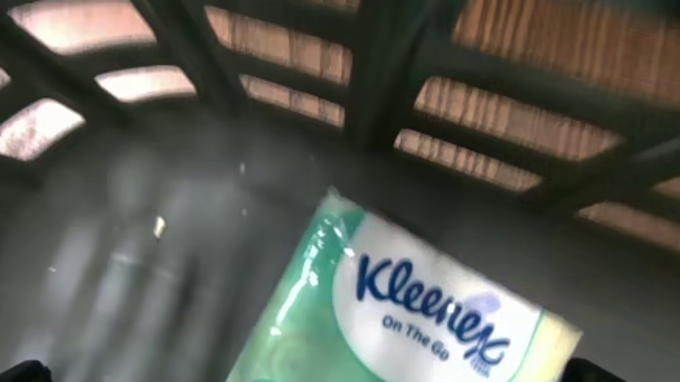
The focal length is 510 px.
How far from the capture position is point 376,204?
11.9 cm

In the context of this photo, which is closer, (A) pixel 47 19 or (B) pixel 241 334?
(A) pixel 47 19

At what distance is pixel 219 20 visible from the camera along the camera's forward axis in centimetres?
7.3

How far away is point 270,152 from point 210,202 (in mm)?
20

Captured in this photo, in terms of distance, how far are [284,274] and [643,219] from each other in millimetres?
74

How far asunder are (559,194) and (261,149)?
2.57 inches

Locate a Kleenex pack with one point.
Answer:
(384,379)

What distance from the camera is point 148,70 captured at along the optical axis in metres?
0.10

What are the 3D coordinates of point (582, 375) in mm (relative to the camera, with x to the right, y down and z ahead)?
(42, 32, 89)

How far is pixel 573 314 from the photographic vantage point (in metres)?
0.12

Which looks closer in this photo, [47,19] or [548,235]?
[47,19]

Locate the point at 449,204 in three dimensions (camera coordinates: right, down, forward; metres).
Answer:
(0.025, 0.003, 0.117)

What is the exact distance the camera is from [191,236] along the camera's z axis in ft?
0.40

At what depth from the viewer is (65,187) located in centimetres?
11.6

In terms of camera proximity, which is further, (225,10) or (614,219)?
(614,219)

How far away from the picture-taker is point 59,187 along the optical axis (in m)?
0.12

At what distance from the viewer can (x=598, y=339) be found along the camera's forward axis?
0.12 metres
